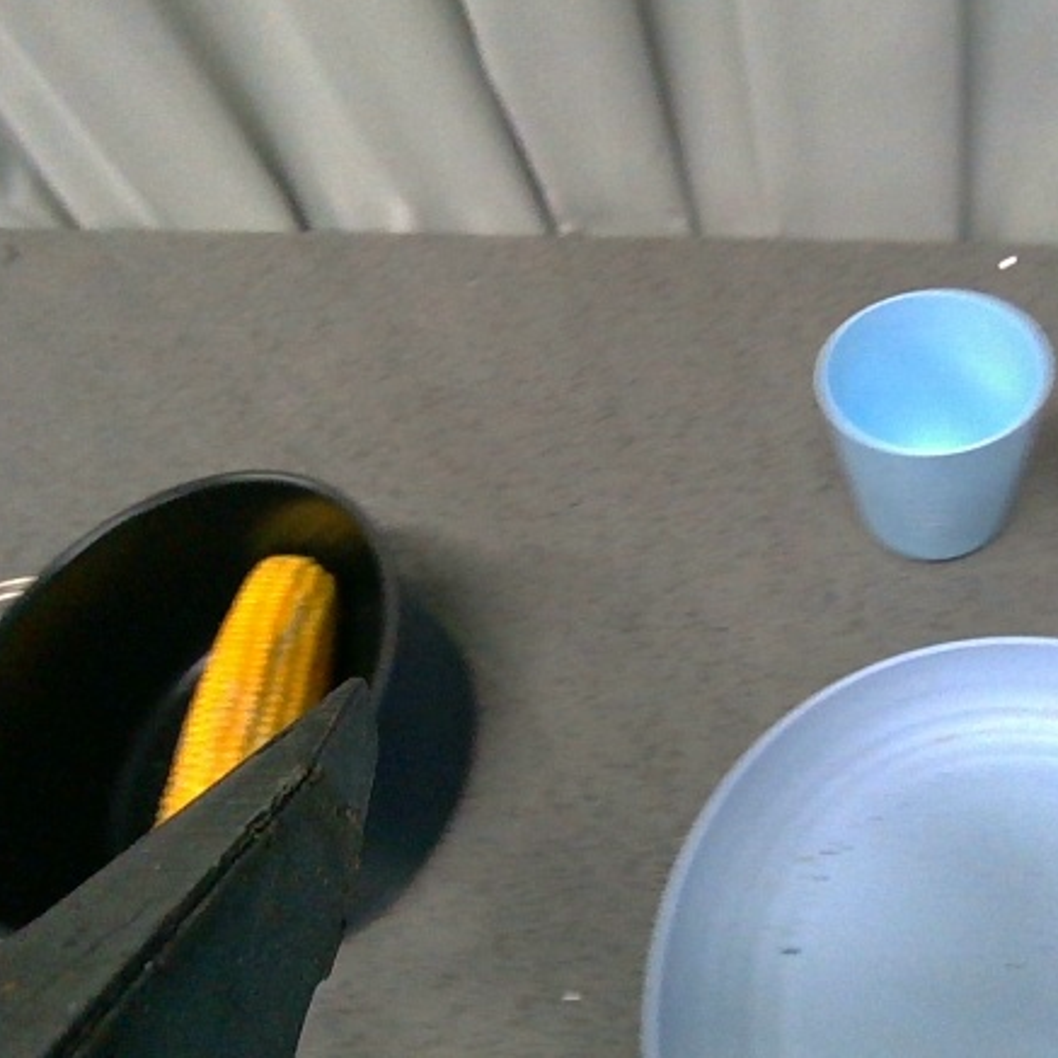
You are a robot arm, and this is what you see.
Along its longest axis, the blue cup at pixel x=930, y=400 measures 10 cm.
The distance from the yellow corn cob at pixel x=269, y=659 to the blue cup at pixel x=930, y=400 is 27 cm.
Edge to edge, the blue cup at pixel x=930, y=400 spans 6 cm.
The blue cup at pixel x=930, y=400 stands 9 cm high.
